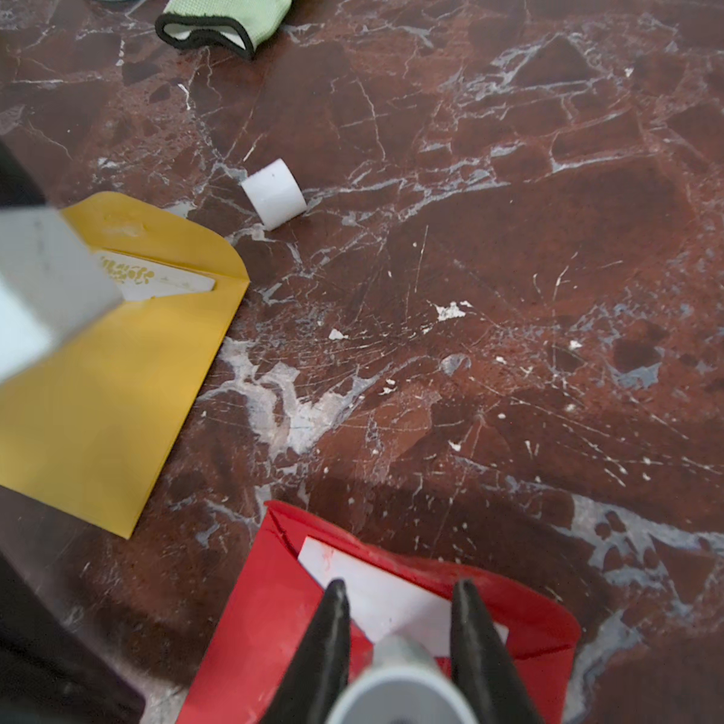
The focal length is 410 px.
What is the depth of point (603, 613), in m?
0.13
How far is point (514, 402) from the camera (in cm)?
15.9
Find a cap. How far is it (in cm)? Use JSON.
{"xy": [274, 201], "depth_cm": 18.8}
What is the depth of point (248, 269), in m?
0.20
